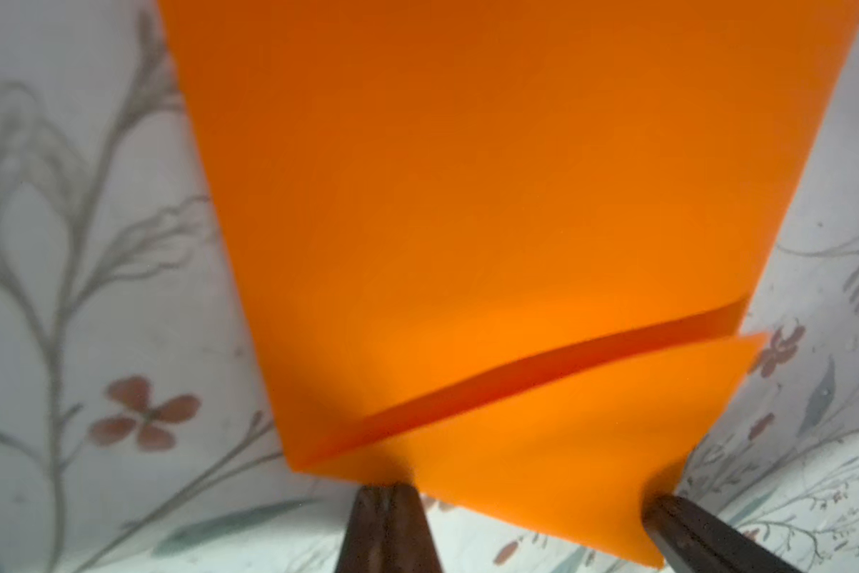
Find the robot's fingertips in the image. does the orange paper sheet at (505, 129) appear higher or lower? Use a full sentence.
The orange paper sheet at (505, 129) is higher in the image.
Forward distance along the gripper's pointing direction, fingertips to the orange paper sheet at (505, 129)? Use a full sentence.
Looking down the gripper's axis, the fingertips are behind the orange paper sheet by 0.6 cm.
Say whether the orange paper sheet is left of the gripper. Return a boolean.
false
